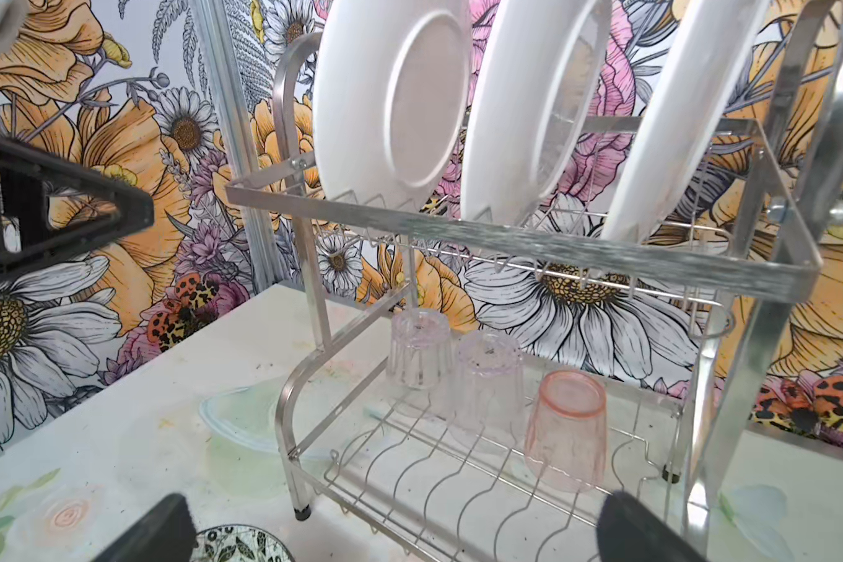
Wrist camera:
Q: Which thirds line could the translucent pink cup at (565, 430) reach without crossing the centre of the frame: left or right?
A: right
Q: Taking the translucent pink cup as zero, is the gripper's sideways error toward the camera's left or right?
A: left
